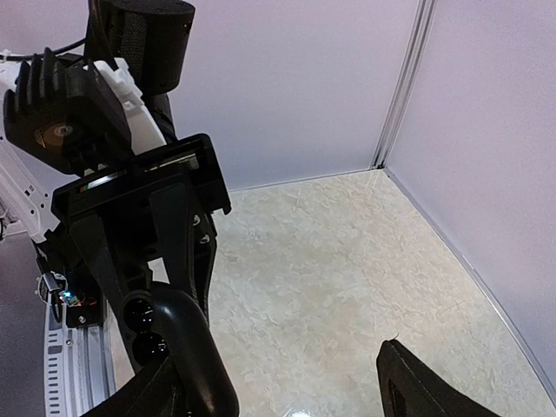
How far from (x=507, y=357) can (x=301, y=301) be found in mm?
435

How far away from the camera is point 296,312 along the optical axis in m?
0.467

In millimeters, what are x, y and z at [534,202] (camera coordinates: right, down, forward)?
(480, -9, 412)

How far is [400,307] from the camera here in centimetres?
48.6

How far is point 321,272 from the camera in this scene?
530 millimetres

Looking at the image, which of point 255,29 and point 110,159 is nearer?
point 110,159

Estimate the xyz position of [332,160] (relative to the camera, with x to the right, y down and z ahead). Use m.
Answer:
(0.142, -0.126, 0.781)

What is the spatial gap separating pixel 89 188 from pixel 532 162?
2.086ft

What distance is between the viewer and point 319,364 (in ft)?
1.323

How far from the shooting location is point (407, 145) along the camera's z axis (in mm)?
730

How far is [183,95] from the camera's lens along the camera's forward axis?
0.522 meters

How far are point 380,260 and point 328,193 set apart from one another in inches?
8.27

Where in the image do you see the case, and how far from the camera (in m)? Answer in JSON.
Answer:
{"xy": [144, 326], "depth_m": 0.101}

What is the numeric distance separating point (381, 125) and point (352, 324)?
21.25 inches

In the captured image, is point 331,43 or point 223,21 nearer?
point 223,21

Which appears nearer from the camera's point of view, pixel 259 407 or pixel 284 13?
pixel 259 407

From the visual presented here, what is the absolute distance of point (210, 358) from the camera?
8.4 cm

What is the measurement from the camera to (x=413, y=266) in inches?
21.95
